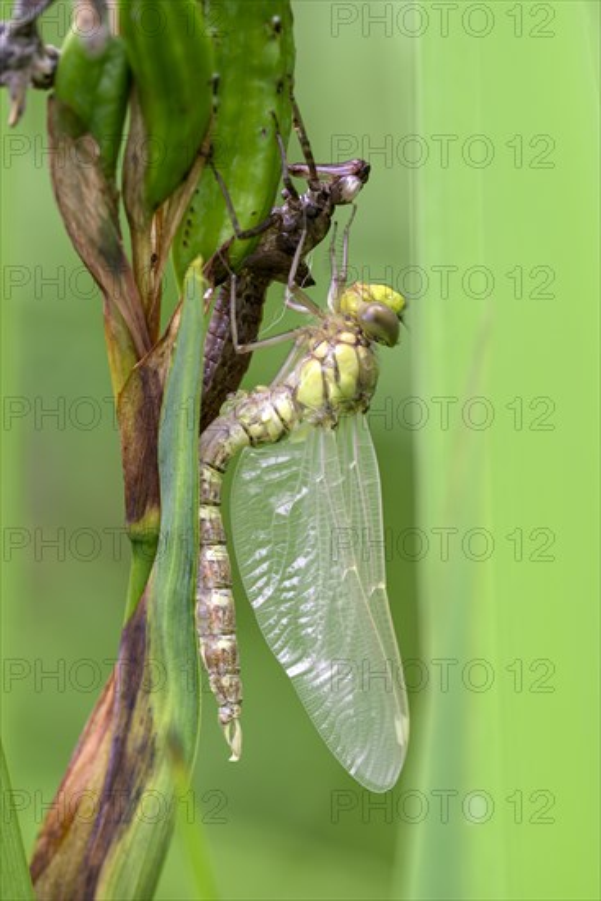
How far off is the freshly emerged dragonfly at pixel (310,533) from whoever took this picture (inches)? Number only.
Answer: 8.8
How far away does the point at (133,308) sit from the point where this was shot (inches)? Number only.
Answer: 6.0
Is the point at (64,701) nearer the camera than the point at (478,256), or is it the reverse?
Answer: point at (478,256)
